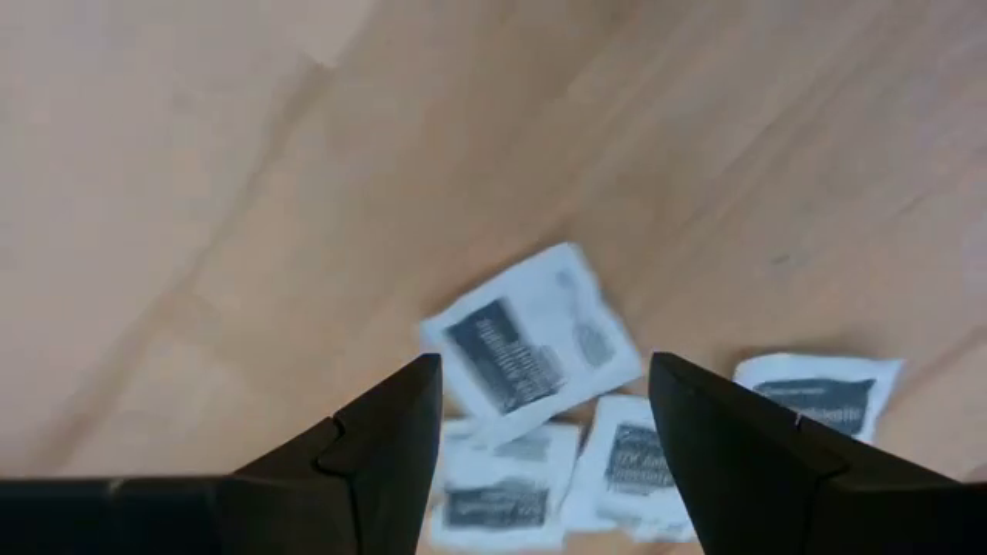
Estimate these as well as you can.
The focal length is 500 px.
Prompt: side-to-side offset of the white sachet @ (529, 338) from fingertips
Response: left 0.1 cm

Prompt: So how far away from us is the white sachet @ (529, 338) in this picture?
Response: approximately 14.5 cm

